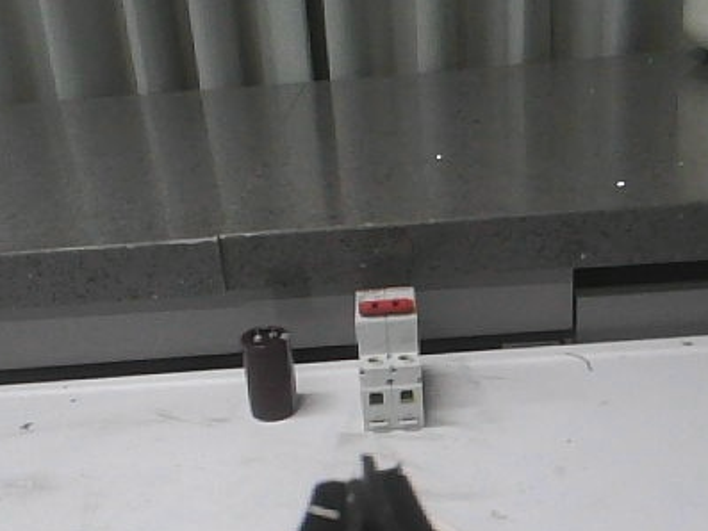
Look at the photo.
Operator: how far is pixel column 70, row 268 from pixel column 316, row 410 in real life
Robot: Approx. 7.3 inches
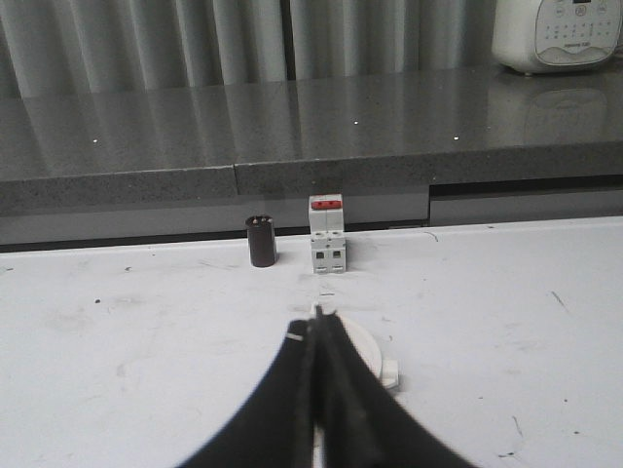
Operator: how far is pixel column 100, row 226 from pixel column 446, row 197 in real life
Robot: Approx. 16.7 inches
